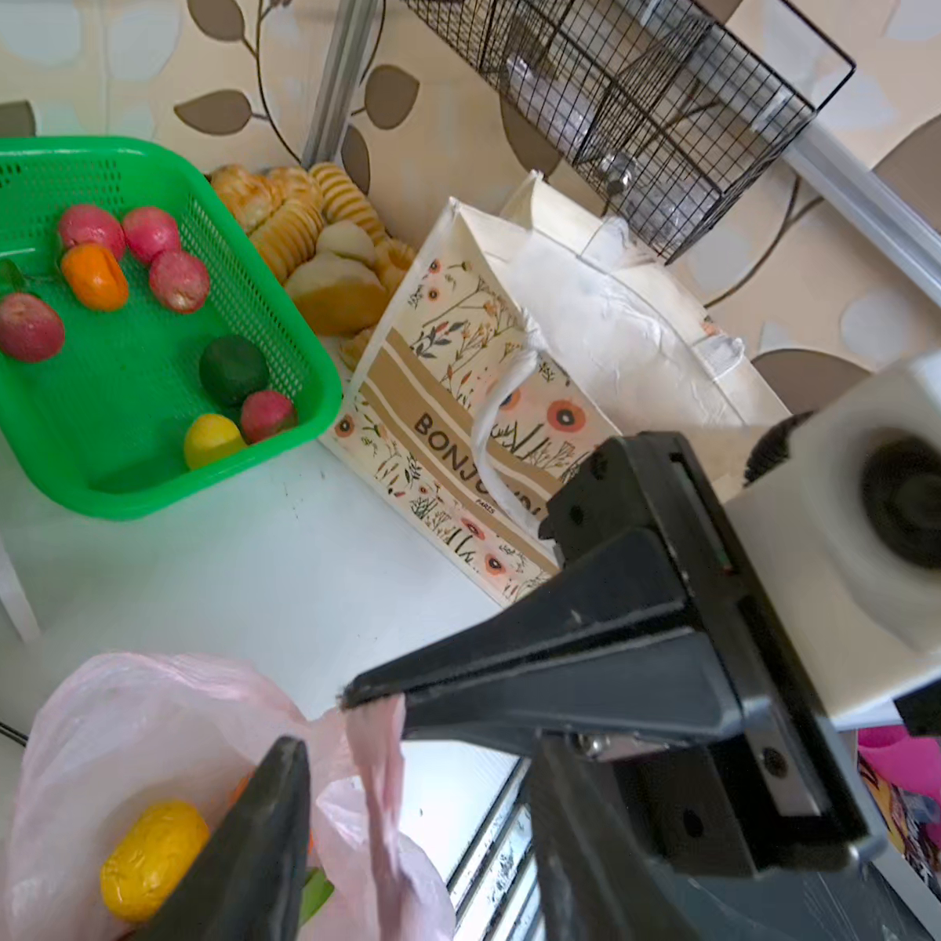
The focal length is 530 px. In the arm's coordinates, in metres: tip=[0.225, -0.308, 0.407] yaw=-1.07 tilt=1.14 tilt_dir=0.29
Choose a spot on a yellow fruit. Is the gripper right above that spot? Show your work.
Yellow fruit: pixel (212, 439)
Going straight down, the gripper lands at: (397, 782)
Offset right in the image ≈ -0.060 m
Offset up in the image ≈ 0.293 m
Image right, in the arm's axes = (cos(yaw), sin(yaw)) = (cos(-1.07), sin(-1.07)) = (0.480, -0.877)
Image up, in the arm's axes = (-sin(yaw), cos(yaw)) = (0.877, 0.480)
Move = offset right × image right + offset up × image up = -0.060 × (0.480, -0.877) + 0.293 × (0.877, 0.480) = (0.228, 0.193) m
Goal = tip + move = (0.225, -0.308) + (0.228, 0.193) = (0.453, -0.115) m
Length of the move = √(0.228² + 0.193²) = 0.299 m
Lined up (within 0.02 m)? 0.299 ≥ 0.02, so no
